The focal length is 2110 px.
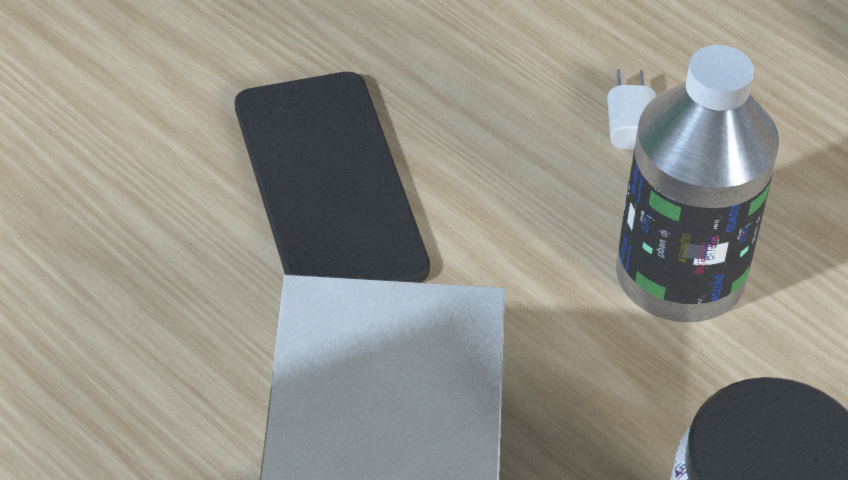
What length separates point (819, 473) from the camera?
84.5 centimetres

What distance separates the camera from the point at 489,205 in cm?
111.4

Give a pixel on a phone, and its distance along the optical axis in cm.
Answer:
(330,180), 111.1 cm

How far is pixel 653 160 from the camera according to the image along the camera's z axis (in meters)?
0.997

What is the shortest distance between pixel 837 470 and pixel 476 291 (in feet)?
0.650

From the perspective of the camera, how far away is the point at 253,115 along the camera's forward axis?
1.139m

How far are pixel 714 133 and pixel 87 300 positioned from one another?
326 millimetres

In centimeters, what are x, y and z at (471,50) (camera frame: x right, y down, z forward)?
(2.7, -10.7, 118.8)

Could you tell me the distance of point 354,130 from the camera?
1134mm

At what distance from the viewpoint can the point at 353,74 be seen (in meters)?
1.161

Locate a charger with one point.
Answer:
(627,110)

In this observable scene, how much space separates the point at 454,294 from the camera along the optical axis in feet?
3.162

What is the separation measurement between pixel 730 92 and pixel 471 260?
0.186m

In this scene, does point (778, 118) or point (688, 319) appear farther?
point (778, 118)

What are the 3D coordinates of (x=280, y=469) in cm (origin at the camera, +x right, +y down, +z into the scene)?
(-6.1, 9.8, 89.9)

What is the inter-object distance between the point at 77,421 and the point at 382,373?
173 mm

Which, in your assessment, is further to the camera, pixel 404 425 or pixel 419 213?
pixel 419 213

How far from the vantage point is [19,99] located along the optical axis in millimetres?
1152

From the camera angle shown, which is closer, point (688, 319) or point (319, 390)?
point (319, 390)
